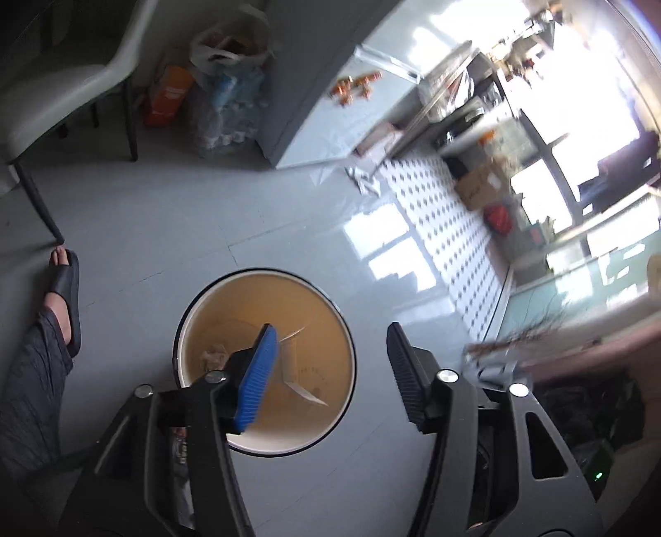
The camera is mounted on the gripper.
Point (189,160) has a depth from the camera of 75.6 centimetres.
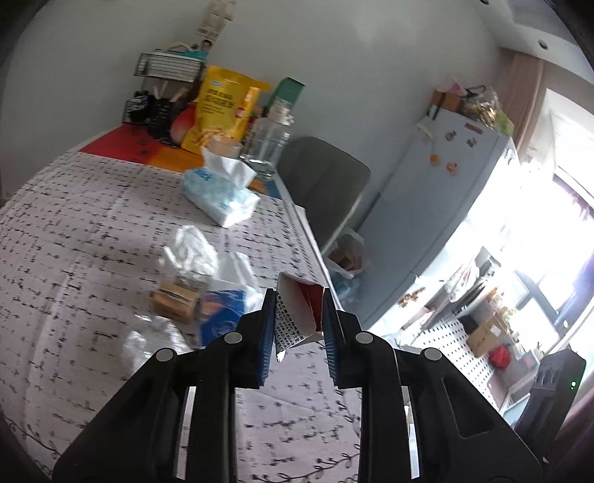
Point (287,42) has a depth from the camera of 70.3 centimetres.
